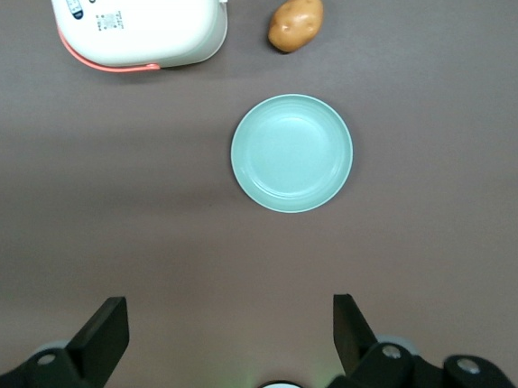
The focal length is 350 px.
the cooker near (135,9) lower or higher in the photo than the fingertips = higher
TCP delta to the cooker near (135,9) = 125 mm left / 203 mm up / 256 mm forward
